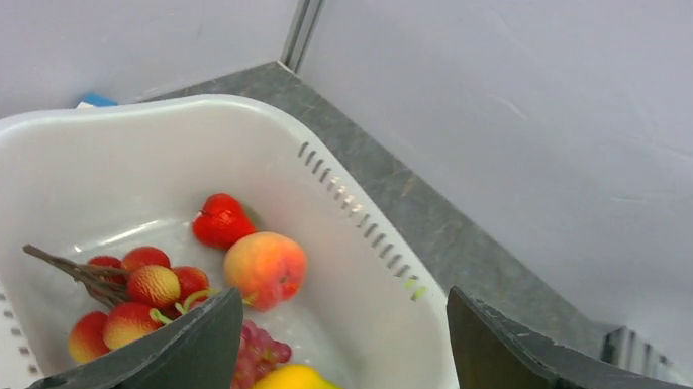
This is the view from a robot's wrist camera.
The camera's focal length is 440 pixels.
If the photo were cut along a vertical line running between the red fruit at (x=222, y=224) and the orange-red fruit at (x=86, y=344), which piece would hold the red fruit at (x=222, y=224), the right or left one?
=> right
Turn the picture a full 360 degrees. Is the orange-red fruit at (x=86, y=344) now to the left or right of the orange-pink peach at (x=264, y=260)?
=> left
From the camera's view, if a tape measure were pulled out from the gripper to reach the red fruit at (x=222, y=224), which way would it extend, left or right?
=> left
